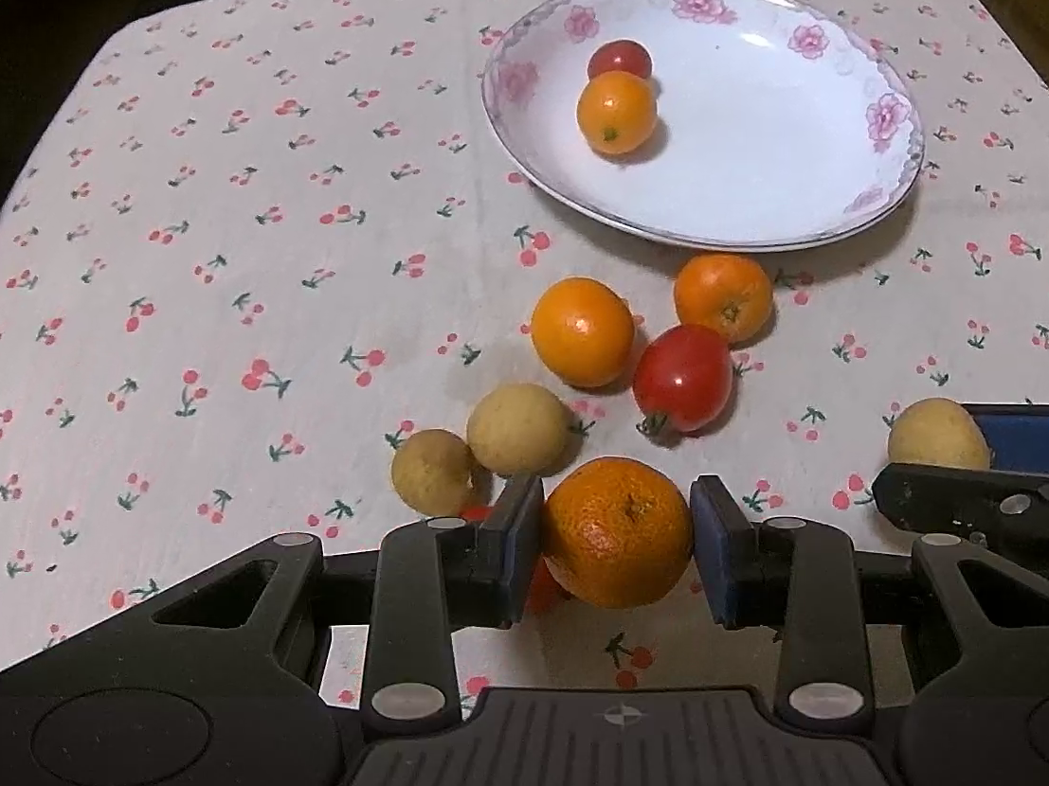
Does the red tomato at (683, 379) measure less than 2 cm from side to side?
no
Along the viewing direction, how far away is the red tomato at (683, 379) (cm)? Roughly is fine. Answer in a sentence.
The depth of the red tomato at (683, 379) is 21 cm.
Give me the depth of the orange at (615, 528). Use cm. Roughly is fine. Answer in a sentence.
Measured from the camera, the orange at (615, 528) is 14 cm away.
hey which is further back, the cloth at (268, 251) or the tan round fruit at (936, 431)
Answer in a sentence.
Given the cloth at (268, 251) and the tan round fruit at (936, 431), the farther one from the lens is the cloth.
